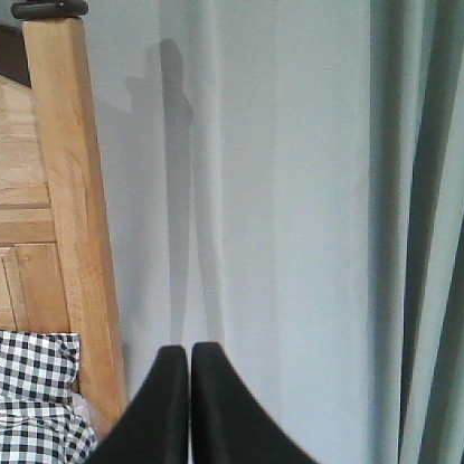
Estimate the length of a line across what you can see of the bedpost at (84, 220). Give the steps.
Physical size ~ 6.9 cm
Endpoints: (55, 224), (105, 218)
Size in pixels = sqrt((105 - 55)**2 + (224 - 218)**2) = 50 px
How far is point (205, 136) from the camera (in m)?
0.788
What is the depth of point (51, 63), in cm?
67.9
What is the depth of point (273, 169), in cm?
84.0
